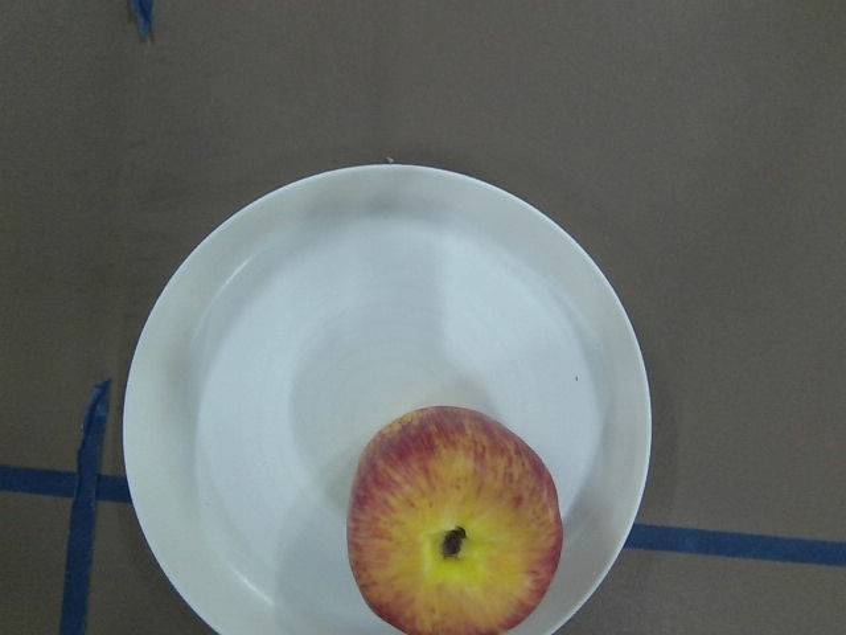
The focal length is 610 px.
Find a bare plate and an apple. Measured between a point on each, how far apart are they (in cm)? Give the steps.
Bare plate: at (368, 294), depth ~ 22.5 cm
Apple: at (456, 529), depth ~ 17.3 cm
Gap in the image plane ~ 7.5 cm
Depth gap = 22.5 - 17.3 = 5.2 cm
Distance = sqrt(gap in the image plane**2 + depth gap**2) = sqrt(7.5**2 + 5.2**2) = 9.1 cm
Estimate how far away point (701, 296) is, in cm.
23.7
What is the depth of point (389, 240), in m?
0.224
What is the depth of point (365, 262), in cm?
22.4
